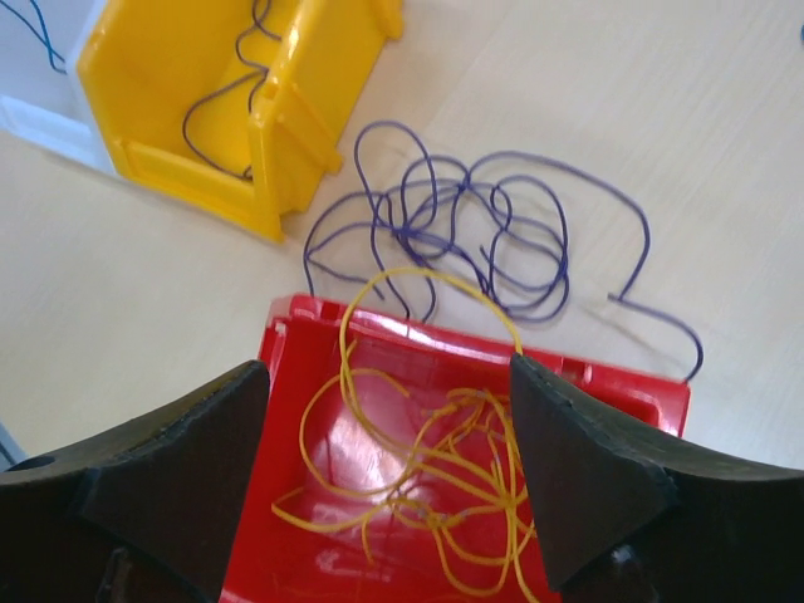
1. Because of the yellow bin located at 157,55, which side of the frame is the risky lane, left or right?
left
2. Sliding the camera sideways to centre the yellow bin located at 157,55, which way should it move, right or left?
left
